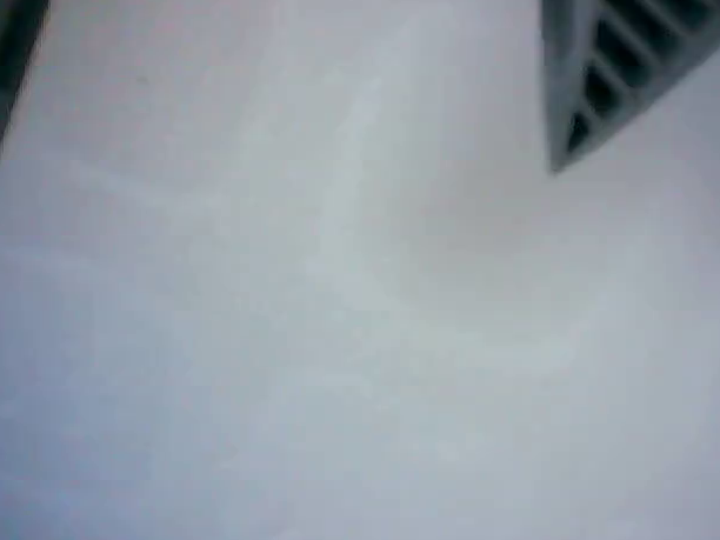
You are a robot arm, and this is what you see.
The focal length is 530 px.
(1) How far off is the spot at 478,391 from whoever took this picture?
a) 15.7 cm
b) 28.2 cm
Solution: a
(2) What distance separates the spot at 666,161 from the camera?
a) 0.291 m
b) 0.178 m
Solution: b
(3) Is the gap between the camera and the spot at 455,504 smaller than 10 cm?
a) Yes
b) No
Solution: b
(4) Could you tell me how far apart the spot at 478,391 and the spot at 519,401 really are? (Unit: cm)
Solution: 1.3 cm
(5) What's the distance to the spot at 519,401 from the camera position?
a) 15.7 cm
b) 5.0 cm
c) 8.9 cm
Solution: a
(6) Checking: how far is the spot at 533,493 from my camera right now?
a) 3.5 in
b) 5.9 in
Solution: b
